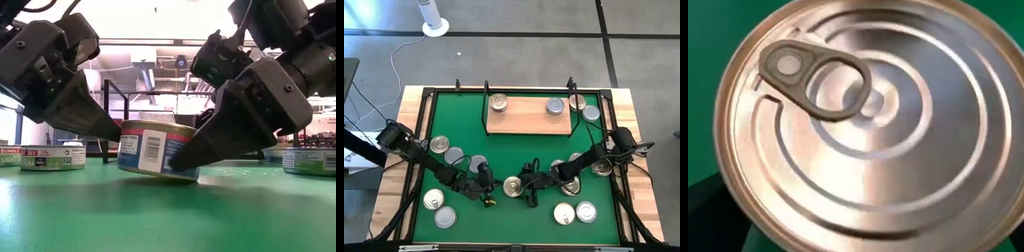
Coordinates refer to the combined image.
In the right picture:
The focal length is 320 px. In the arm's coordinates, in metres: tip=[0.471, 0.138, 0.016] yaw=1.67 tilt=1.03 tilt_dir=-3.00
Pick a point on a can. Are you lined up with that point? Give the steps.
Can: pixel (881, 135)
Going straight down, the gripper lands at: (874, 170)
Error right in the image ≈ 0.002 m
Error up in the image ≈ -0.003 m
Image right, in the arm's axes = (cos(yaw), sin(yaw)) = (cos(1.67), sin(1.67)) = (-0.099, 0.995)
Image up, in the arm's axes = (-sin(yaw), cos(yaw)) = (-0.995, -0.099)
Move = error right × image right + error up × image up = 0.002 × (-0.099, 0.995) + (-0.003) × (-0.995, -0.099) = (0.003, 0.002) m
Target = tip + move = (0.471, 0.138) + (0.003, 0.002) = (0.474, 0.140) m
Length of the move = √(0.003² + 0.002²) = 0.004 m
Lined up (within 0.02 m)? 0.004 < 0.02, so yes
